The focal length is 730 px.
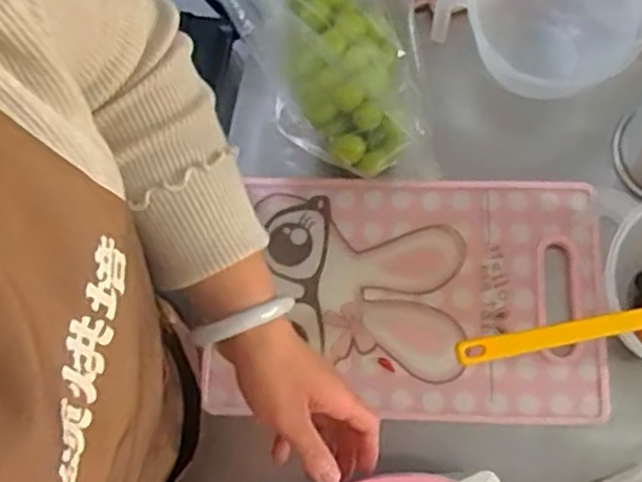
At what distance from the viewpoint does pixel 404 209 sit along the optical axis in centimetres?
67.6

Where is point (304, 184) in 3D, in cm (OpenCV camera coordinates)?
(-1.6, -5.4, 69.2)

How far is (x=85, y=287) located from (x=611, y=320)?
38.8 cm

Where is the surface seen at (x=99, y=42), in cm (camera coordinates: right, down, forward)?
(-12.4, -11.1, 41.3)

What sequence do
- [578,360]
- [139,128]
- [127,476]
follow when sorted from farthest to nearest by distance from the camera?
[578,360] > [139,128] > [127,476]

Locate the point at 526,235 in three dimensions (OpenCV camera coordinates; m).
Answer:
(0.190, -0.005, 0.667)

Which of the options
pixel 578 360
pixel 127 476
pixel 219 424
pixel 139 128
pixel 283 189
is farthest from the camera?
pixel 219 424

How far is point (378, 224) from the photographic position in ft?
2.219

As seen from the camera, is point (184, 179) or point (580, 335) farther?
point (580, 335)

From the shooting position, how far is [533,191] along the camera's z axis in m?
0.675

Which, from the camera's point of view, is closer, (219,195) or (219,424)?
(219,195)

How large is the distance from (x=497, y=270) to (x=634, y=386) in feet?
0.530

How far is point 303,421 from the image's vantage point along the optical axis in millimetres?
476

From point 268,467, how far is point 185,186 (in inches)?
15.98

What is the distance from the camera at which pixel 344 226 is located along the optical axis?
680 mm

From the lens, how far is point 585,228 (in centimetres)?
65.7

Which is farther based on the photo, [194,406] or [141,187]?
[194,406]

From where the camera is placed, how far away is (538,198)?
672 mm

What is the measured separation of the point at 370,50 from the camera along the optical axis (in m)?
0.629

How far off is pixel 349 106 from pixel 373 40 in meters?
0.061

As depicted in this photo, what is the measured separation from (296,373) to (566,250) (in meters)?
0.308

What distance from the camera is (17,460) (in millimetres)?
294

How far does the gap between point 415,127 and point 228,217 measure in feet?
0.704
